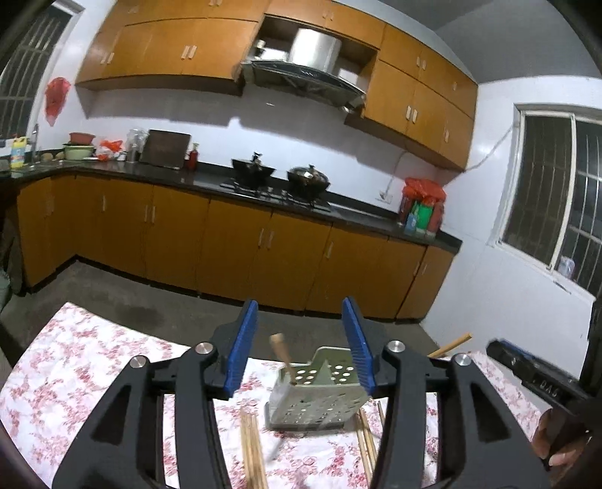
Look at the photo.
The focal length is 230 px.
true distance point (410, 255) to point (249, 243) (metres): 1.15
estimated depth of point (180, 274) (metres): 1.39
point (249, 243) depth from viewpoint (metres): 1.39
point (410, 255) depth (metres): 1.59
estimated 3D distance, point (335, 416) to point (256, 394) (metres): 0.14
estimated depth of point (256, 394) (metres): 0.33
sensor-to-point (244, 128) distance (metres): 1.65
